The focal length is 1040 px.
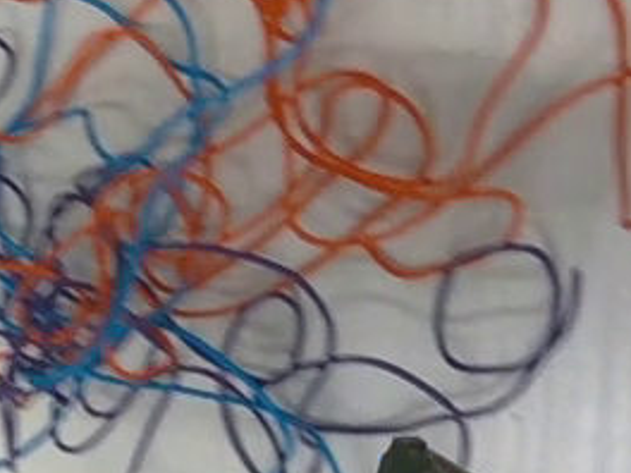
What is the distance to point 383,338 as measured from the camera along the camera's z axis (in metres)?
0.26

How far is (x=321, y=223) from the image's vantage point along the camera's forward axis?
25.3cm

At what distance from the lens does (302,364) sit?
26.1cm

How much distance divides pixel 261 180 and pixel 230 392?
0.186 feet

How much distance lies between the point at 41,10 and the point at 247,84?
0.06 metres

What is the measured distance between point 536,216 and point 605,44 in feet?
0.12

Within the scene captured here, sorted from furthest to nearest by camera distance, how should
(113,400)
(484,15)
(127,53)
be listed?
(113,400) > (127,53) > (484,15)

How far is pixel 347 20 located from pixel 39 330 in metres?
0.12

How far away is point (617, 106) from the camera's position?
23.2cm

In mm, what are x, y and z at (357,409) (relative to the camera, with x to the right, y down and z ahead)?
(9, 43, 260)

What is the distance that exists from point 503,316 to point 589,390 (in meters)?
0.03

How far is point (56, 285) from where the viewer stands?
273 millimetres

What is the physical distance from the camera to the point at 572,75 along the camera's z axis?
0.23 meters

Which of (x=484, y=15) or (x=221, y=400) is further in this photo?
(x=221, y=400)

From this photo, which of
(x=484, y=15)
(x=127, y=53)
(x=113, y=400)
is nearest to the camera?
(x=484, y=15)

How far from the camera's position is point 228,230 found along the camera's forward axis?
0.849 feet

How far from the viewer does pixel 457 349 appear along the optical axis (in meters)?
0.25

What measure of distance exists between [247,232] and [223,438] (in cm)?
5.6

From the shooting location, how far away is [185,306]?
0.873ft

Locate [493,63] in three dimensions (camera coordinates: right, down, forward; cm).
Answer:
(3.6, -3.7, 23.6)

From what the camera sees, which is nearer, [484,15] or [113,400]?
[484,15]

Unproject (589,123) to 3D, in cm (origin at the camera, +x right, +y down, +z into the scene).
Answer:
(5.6, -2.3, 23.4)

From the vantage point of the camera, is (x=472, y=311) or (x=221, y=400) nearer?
(x=472, y=311)
